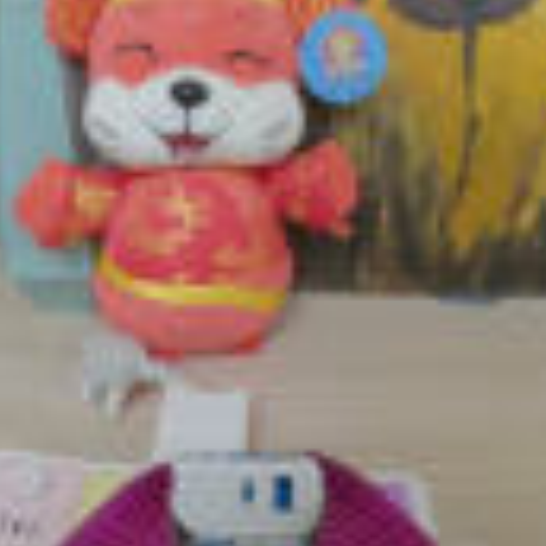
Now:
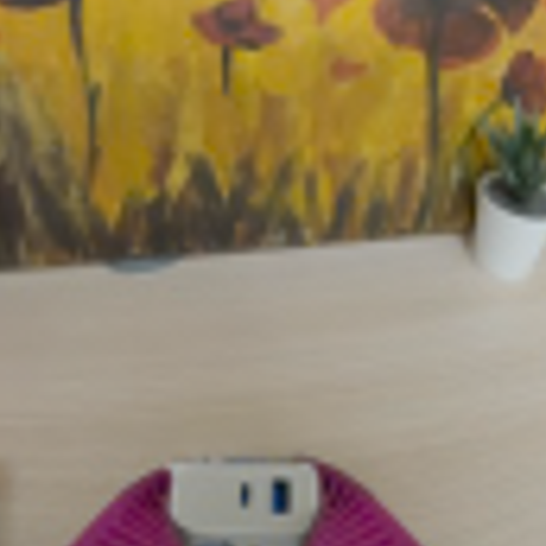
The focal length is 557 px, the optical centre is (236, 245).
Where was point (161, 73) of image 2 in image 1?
[533, 116]
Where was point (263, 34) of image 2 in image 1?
out of view
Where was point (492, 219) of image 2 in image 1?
out of view
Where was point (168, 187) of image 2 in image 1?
[516, 225]
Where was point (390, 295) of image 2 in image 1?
out of view
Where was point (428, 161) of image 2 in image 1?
out of view
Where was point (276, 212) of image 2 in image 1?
out of view
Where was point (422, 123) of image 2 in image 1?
out of view
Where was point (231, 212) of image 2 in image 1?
out of view
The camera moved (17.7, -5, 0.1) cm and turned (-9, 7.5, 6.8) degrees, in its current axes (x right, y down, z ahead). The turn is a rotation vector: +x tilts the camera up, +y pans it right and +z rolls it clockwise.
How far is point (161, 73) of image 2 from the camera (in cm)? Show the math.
Match in image 1: (533, 116)
Lens distortion: too large to triangulate
Depth ≈ 31.3 cm
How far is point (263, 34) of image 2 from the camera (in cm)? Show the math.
Match in image 1: out of view, so can't triangulate
Depth ≈ 30.7 cm
